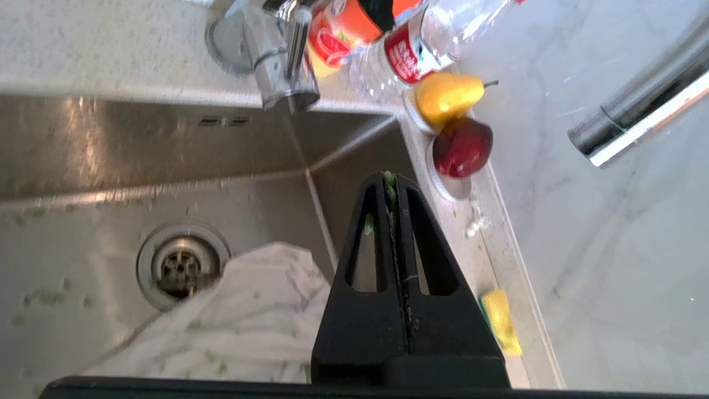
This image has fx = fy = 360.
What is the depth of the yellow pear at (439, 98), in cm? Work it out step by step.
Real size ≈ 9.4 cm
Opposite edges: (418, 109), (479, 78)
Apparent size = √((479 - 418)² + (109 - 78)²) = 68 px
Distance from the camera = focal length × real size / apparent size = 360 × 9.4 / 68 = 49.8 cm
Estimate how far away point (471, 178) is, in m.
0.570
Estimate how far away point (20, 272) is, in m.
0.374
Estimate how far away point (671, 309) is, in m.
0.446
